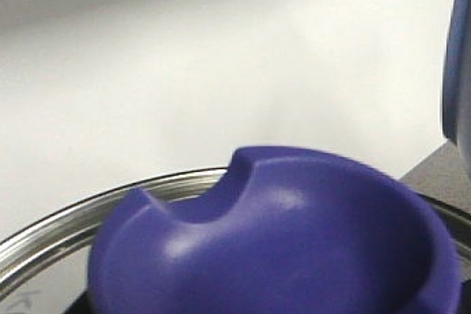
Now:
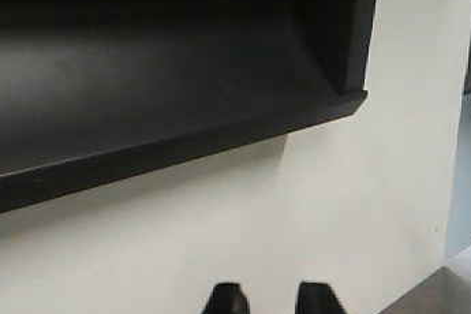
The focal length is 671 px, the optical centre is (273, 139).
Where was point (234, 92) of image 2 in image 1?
out of view
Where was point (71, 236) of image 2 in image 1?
[94, 35]
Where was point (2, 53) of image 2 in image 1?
out of view
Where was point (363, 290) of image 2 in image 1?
[429, 120]
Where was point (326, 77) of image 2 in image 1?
out of view
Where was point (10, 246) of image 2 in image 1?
[16, 42]
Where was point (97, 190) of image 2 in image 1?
out of view
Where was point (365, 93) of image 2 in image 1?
out of view
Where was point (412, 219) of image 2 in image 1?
out of view
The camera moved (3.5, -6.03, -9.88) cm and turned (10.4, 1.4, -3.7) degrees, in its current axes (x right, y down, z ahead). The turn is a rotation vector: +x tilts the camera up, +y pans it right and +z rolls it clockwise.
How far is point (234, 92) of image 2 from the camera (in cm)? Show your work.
Same point in image 1: out of view, so can't triangulate
Estimated depth ~ 46.7 cm
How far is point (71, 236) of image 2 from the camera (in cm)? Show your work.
Same point in image 1: (94, 35)
Lens distortion: small
Corrected for the turn = (94, 35) rotated by (-10.4, -1.4, 3.7) degrees = (82, 146)
Disparity in y = 146 - 236 = -90 px
Pixels from centre = 146 - 139 = 7 px
Depth = (focal length * move down - pixels from centre * move ahead) / disparity = (671 * (-6.03) - 7 * (-9.88)) / (-90) = (-4046.13 - (-69.16)) / (-90) = -3976.97 / (-90) = 44.2 cm
